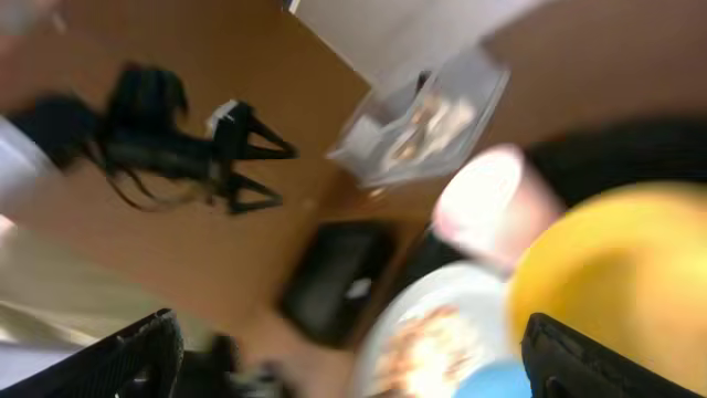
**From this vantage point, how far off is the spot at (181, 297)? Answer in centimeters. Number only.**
87.9

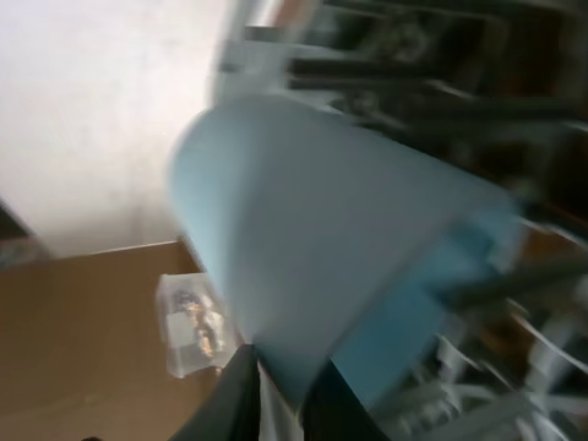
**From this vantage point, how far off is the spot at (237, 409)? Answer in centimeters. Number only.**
6.3

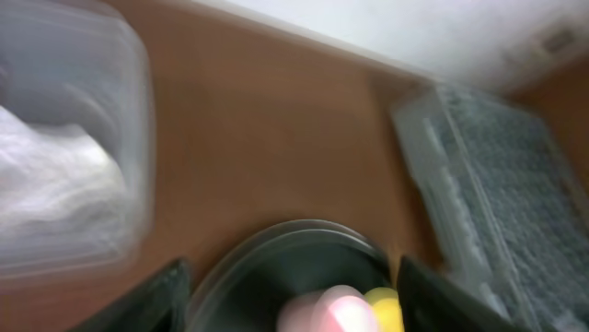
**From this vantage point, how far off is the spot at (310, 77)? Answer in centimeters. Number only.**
53.1

